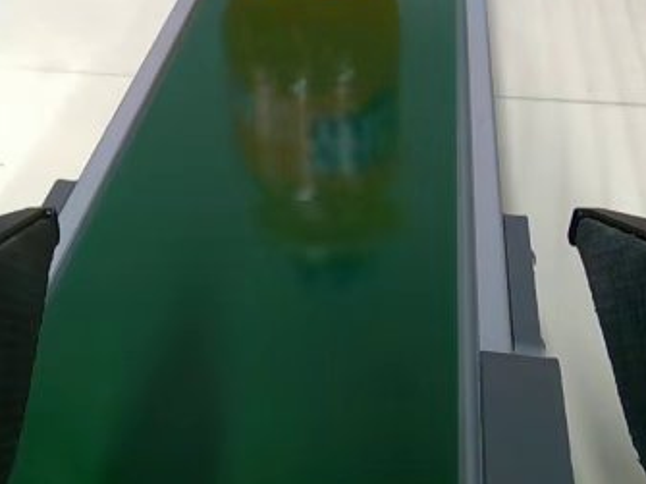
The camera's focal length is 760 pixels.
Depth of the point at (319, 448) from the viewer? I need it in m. Approximately 0.128 m.
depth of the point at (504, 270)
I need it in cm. Around 15.7 cm.
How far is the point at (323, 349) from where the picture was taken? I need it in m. Its depth is about 0.142 m.
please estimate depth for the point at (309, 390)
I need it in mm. 136 mm from the camera.
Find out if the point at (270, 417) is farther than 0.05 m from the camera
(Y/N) Y
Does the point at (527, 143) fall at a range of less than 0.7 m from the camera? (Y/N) Y
